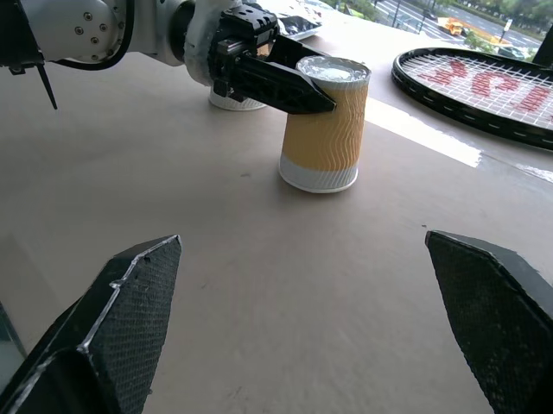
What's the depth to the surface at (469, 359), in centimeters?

Around 8.0 centimeters

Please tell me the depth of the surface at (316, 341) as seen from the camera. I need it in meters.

Around 0.179 meters

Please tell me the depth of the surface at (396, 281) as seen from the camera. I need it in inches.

Around 8.3 inches

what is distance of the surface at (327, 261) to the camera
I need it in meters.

Around 0.220 meters

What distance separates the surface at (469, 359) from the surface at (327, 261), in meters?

Around 0.141 meters

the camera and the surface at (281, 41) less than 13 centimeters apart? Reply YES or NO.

NO

